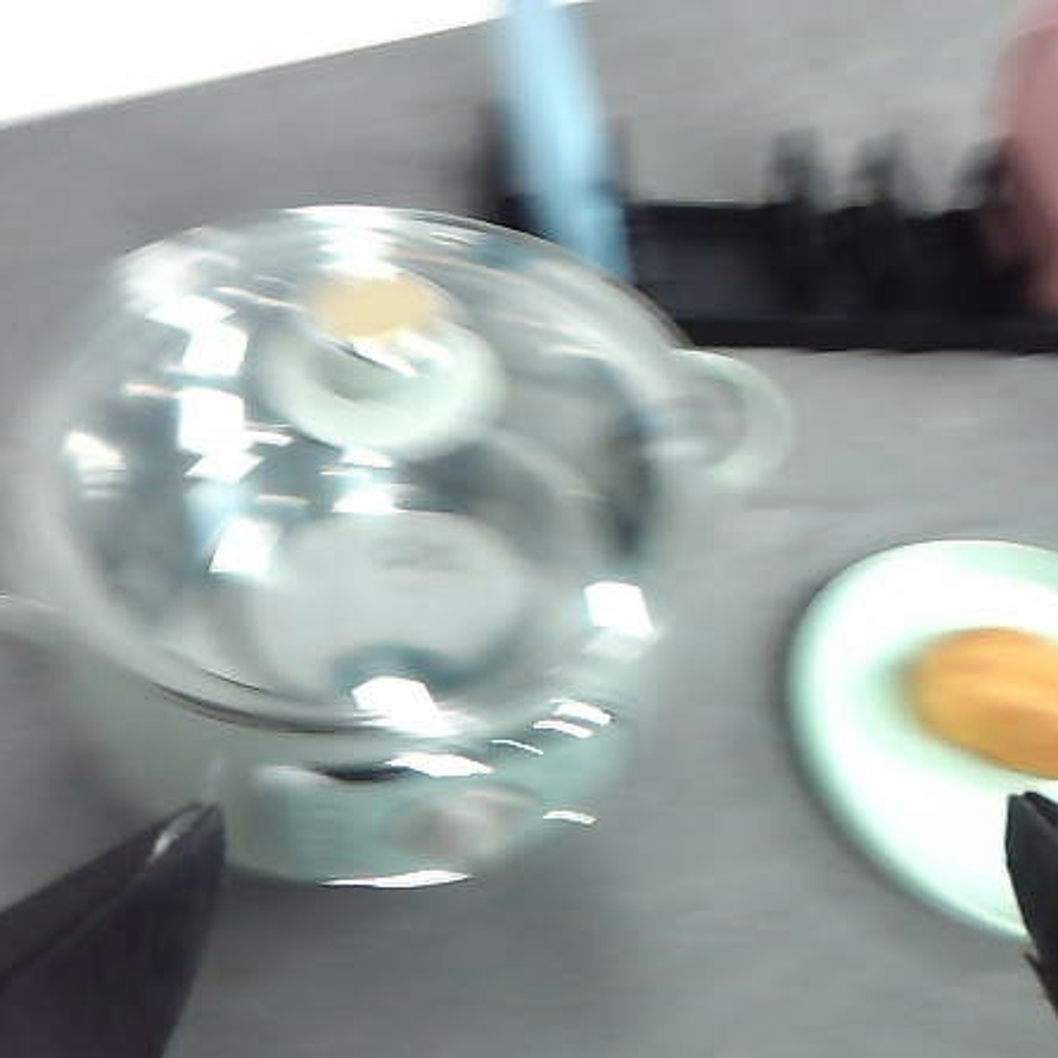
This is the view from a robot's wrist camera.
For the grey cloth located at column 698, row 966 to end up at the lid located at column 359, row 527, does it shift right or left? Left
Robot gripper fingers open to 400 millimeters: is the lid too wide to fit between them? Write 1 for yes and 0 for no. 0
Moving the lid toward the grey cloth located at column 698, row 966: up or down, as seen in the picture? Down
